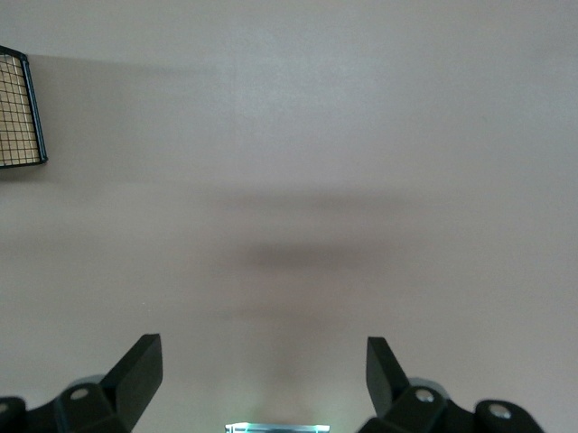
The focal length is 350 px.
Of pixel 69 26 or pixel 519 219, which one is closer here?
pixel 69 26

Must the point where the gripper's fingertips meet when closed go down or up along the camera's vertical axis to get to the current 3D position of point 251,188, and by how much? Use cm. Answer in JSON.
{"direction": "up", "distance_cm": 10.5}

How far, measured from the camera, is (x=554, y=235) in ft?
1.80

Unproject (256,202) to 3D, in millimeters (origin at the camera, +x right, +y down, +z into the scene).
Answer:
(-54, -24, 541)

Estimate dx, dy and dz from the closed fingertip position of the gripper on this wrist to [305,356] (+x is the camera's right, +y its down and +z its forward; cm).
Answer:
(3.6, 18.1, 43.8)

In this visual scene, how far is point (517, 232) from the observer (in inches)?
21.60

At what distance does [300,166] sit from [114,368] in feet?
1.43

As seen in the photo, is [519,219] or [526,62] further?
[519,219]

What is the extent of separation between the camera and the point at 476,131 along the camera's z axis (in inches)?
20.23

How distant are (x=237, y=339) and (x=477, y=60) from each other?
56.9cm

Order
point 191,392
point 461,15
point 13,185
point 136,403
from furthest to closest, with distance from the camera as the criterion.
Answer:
point 191,392, point 13,185, point 461,15, point 136,403

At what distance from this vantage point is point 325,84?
0.50 meters

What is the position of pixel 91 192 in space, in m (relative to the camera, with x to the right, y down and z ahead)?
(-0.312, -0.040, 0.543)

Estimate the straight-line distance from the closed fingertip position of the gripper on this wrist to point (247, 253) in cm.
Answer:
40.2

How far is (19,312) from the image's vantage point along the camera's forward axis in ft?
1.94

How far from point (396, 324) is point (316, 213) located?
0.775ft

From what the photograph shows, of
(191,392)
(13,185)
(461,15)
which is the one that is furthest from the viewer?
(191,392)

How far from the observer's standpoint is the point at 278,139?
0.52 m

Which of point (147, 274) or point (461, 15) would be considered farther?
point (147, 274)

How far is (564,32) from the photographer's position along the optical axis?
482mm

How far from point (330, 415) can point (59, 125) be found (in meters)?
0.66

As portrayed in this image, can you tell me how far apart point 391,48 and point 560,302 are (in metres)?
0.50

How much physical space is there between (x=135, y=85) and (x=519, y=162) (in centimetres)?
58.4

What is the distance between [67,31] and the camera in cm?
48.9

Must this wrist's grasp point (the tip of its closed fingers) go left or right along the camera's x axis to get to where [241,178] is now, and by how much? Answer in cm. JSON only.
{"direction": "left", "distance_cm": 6.5}

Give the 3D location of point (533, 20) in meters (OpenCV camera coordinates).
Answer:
(0.334, -0.273, 0.479)

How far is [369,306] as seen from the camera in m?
0.58
